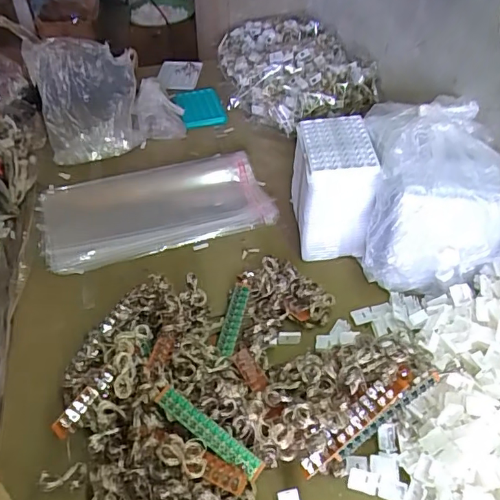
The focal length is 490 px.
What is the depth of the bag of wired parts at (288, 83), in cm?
100.3
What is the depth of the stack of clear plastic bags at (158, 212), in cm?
76.7
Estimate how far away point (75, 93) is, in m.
0.79
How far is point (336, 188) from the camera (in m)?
0.64
